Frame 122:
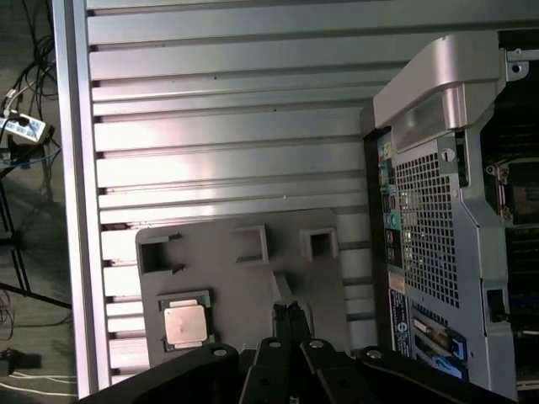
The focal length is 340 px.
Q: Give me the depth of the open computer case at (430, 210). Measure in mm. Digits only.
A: 254
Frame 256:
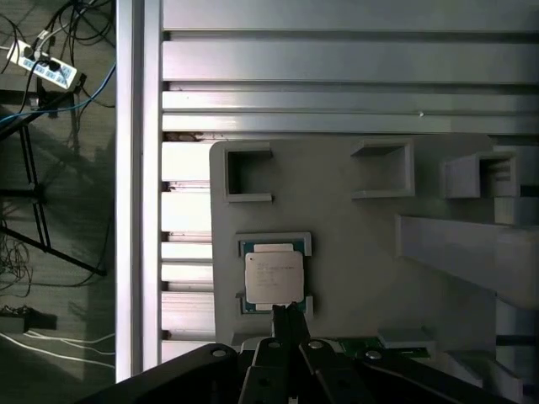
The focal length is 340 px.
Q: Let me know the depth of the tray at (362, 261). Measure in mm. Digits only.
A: 256
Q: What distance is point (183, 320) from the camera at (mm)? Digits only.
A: 268
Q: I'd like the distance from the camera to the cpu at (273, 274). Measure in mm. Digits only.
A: 243
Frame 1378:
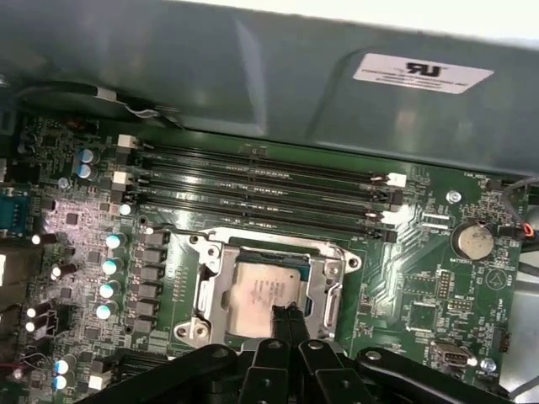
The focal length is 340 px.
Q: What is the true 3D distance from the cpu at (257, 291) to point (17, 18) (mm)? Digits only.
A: 155
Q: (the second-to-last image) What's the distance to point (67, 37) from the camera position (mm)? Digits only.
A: 1113
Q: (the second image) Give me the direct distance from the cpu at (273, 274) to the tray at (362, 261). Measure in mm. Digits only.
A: 70
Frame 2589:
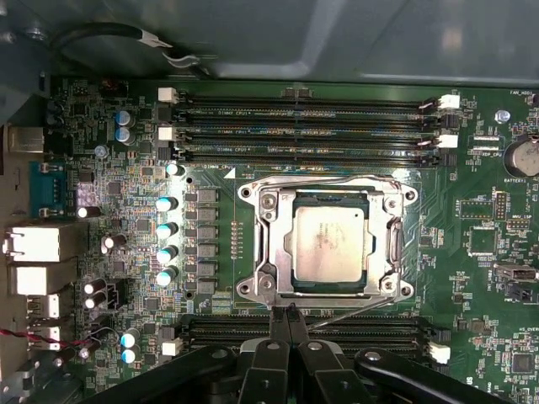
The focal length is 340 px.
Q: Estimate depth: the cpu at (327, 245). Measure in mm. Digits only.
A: 187
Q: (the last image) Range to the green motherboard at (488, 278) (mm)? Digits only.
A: 198
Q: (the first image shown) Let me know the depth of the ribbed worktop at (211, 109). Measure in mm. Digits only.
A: 369
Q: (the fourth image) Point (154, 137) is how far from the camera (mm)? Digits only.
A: 190
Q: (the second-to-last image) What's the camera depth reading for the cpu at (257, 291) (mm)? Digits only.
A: 190
